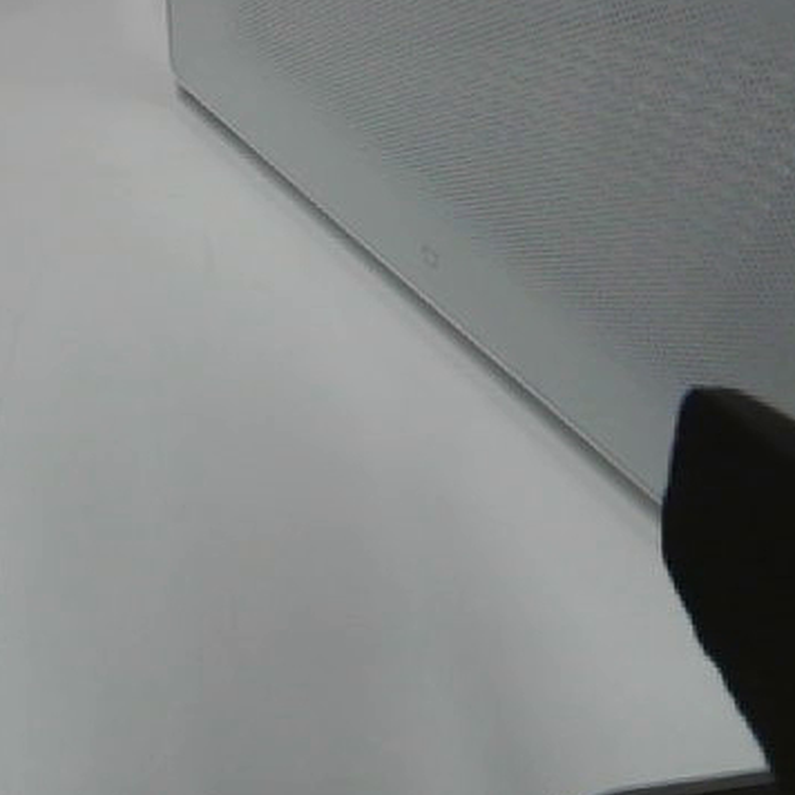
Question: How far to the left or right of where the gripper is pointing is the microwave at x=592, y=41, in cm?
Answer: right by 10.4 centimetres

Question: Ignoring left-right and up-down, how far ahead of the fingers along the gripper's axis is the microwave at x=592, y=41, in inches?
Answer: 8.3 inches

